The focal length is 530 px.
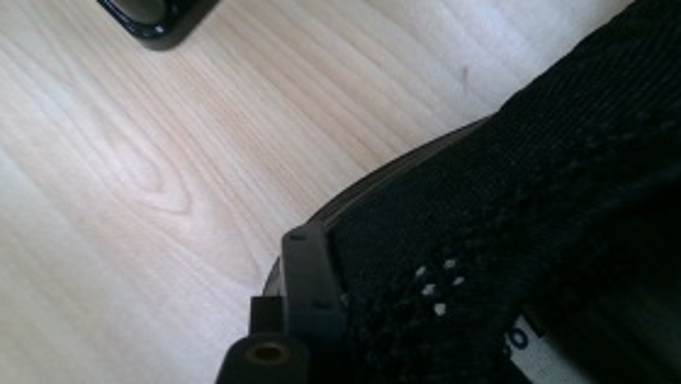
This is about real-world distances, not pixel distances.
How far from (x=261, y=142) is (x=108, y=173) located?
2.36 inches

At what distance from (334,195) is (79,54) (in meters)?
0.112

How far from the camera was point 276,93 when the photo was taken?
7.55 inches

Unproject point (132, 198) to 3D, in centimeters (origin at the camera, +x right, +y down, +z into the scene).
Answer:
(-7.8, 0.2, 19.2)

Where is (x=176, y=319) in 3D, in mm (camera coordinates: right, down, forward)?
(-61, 47, 189)

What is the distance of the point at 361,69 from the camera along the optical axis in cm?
19.1

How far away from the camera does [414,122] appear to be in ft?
0.620

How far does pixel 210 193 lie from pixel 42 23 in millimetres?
94

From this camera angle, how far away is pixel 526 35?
18.9 centimetres

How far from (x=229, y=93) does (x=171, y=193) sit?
0.139 ft

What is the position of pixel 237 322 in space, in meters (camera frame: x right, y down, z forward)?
(-0.038, 0.047, 0.188)

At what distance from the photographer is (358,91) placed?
0.190 m

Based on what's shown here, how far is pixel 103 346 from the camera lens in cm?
18.9

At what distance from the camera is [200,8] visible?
0.618 feet

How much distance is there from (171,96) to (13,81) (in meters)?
0.065

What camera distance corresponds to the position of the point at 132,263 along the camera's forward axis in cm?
19.1

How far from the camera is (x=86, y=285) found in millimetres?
191

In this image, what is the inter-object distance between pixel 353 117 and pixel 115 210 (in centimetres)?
9.5
